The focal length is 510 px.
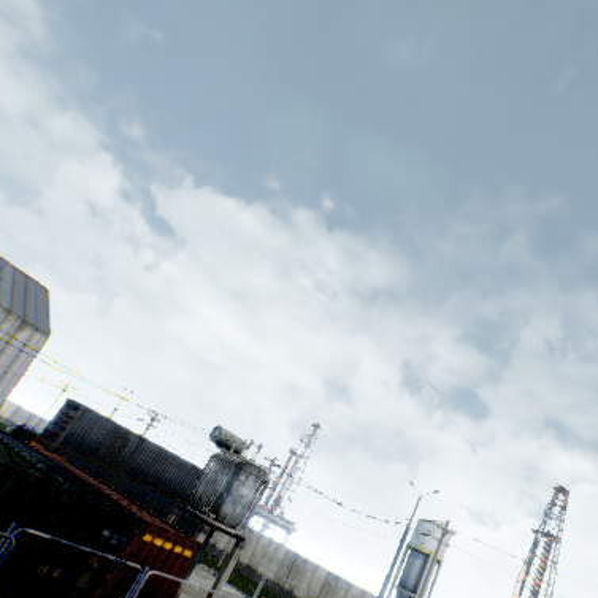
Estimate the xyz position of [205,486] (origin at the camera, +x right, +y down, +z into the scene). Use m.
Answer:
(-3.84, 8.24, 21.98)

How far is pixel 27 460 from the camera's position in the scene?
17977mm

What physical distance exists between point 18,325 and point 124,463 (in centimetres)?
2625

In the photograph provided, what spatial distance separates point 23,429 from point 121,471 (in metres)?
7.55

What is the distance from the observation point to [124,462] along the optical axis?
36477 mm

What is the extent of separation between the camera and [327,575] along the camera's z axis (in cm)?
3889

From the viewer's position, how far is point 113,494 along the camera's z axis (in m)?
21.9

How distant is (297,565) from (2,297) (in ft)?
131

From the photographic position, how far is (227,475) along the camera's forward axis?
21466mm

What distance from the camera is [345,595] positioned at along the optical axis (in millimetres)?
36891

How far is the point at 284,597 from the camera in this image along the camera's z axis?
39985 millimetres

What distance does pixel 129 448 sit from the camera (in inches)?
1444

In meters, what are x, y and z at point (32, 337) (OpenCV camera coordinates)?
(-26.64, 4.53, 56.29)

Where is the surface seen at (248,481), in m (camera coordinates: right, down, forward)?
(-2.01, 8.00, 21.66)

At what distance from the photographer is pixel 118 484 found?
33.5m
